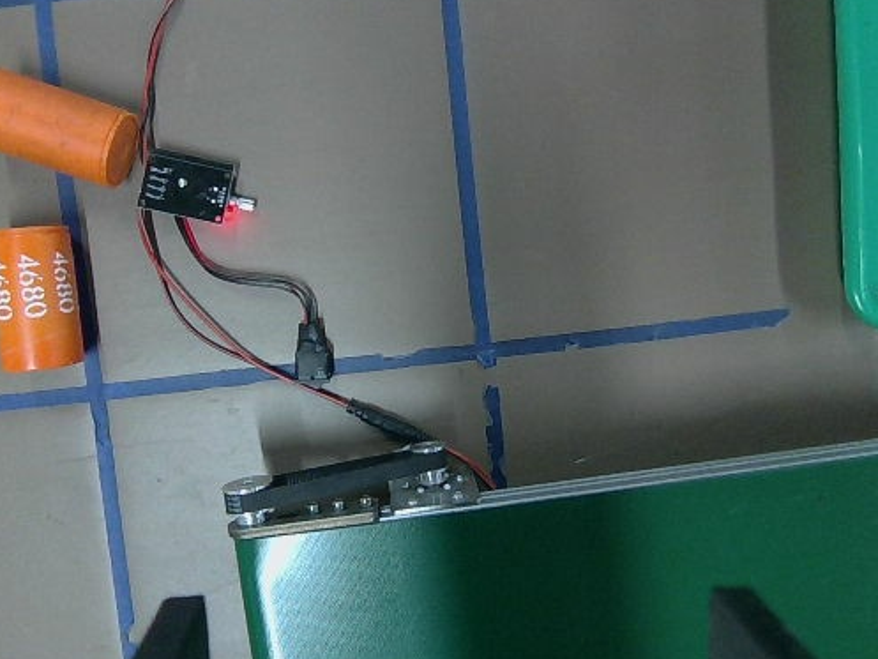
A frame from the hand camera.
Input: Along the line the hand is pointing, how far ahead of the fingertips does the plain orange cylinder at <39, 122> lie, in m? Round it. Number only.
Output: 0.30
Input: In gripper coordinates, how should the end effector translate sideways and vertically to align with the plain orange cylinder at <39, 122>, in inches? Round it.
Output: left 8 and up 5
